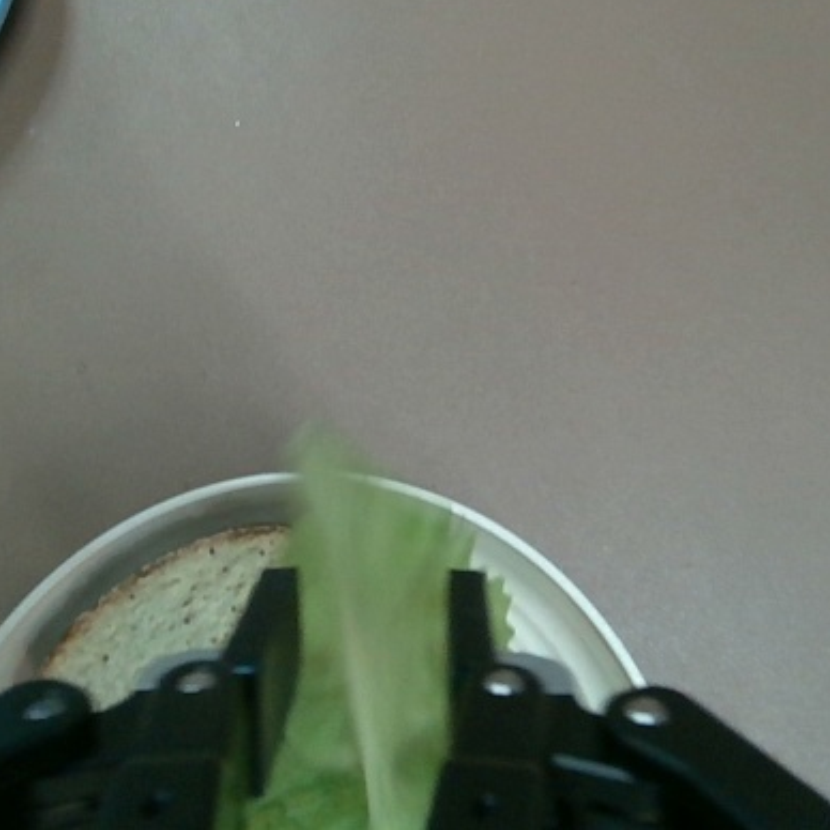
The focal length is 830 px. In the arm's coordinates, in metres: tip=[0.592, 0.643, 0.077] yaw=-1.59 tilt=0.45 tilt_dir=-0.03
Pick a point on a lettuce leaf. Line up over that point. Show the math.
Lettuce leaf: at (375, 552)
Spot straight below the gripper: (381, 619)
Gap right in the picture: about -0.002 m
Gap up in the picture: about 0.016 m
Picture right, in the arm's axes = (cos(yaw), sin(yaw)) = (cos(-1.59), sin(-1.59)) = (-0.019, -1.000)
Picture up, in the arm's axes = (-sin(yaw), cos(yaw)) = (1.000, -0.019)
Move = gap right * picture right + gap up * picture up = -0.002 * (-0.019, -1.000) + 0.016 * (1.000, -0.019) = (0.016, 0.002) m
Goal = tip + move = (0.592, 0.643) + (0.016, 0.002) = (0.608, 0.645) m
Distance to move = sqrt(0.016^2 + 0.002^2) = 0.016 m
Lined up before moving (within 0.02 m)? 0.016 < 0.02, so yes
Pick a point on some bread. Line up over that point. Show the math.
Bread: at (185, 604)
Spot straight below the gripper: (381, 619)
Gap right in the picture: about -0.055 m
Gap up in the picture: about 0.004 m
Picture right, in the arm's axes = (cos(yaw), sin(yaw)) = (cos(-1.59), sin(-1.59)) = (-0.019, -1.000)
Picture up, in the arm's axes = (-sin(yaw), cos(yaw)) = (1.000, -0.019)
Move = gap right * picture right + gap up * picture up = -0.055 * (-0.019, -1.000) + 0.004 * (1.000, -0.019) = (0.005, 0.055) m
Goal = tip + move = (0.592, 0.643) + (0.005, 0.055) = (0.597, 0.698) m
Distance to move = sqrt(0.005^2 + 0.055^2) = 0.055 m
Lined up before moving (within 0.02 m)? 0.055 >= 0.02, so no
